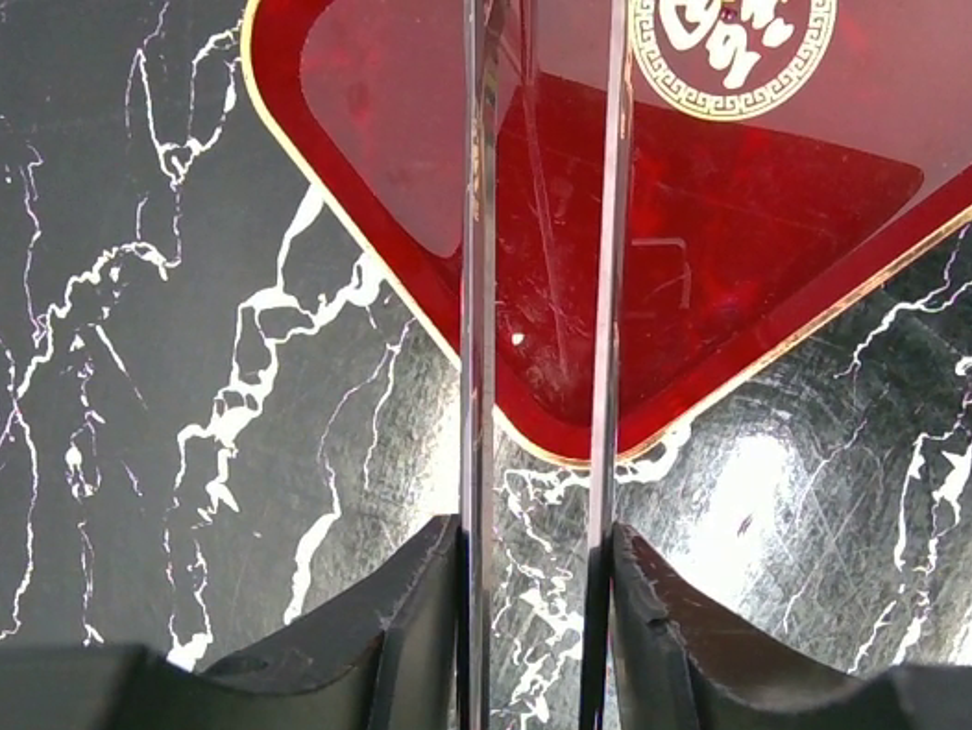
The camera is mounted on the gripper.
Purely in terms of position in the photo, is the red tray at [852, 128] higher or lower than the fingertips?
higher
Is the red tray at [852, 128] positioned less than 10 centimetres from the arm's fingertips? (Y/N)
N
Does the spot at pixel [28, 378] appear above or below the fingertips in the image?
above
